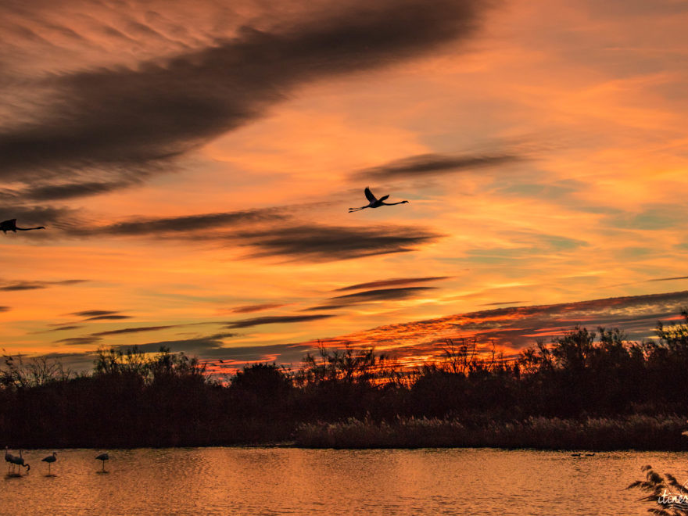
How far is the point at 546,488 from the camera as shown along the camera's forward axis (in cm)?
2407

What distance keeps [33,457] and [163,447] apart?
297 inches

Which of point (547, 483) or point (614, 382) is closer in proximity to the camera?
point (547, 483)

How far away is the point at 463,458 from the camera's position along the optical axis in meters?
33.6

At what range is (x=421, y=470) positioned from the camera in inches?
1198

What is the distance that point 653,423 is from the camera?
32.8m

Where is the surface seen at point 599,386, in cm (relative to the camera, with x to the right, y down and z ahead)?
(1448, 730, 4114)

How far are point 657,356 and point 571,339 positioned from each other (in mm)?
6022

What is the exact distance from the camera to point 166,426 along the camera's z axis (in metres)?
47.2

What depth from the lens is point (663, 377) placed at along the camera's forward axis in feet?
130

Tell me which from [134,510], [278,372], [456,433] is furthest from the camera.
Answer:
[278,372]

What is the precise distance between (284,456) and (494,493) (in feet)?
52.8

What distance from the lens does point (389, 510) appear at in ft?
71.5

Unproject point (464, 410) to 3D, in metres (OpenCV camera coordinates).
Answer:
(7.13, 9.09, 43.07)

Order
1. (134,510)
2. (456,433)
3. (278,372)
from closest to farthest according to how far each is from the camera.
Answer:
1. (134,510)
2. (456,433)
3. (278,372)

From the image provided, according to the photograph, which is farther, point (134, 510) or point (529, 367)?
point (529, 367)

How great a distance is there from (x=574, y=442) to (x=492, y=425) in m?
4.92

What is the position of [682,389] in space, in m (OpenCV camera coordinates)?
(18.20, 7.08, 38.96)

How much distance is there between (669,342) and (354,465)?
20384mm

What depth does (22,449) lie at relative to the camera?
150ft

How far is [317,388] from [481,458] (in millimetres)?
18880

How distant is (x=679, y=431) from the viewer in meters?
32.2

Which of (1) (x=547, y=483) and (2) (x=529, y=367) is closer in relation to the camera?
(1) (x=547, y=483)
